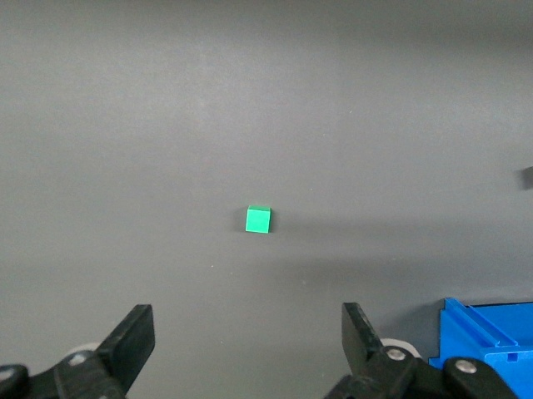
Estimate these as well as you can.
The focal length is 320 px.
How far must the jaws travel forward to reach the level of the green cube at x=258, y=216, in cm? roughly 33.8 centimeters
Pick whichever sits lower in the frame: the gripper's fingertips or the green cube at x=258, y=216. the gripper's fingertips
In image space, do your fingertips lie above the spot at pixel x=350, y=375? yes
